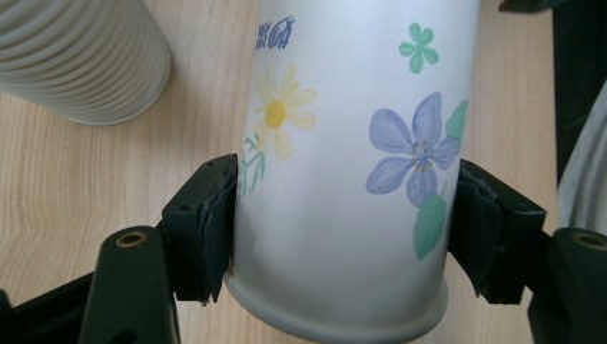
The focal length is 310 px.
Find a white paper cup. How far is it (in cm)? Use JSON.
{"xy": [357, 103], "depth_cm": 5.5}
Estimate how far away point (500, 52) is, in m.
0.200
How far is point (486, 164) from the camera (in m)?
0.190
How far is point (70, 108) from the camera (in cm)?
14.2
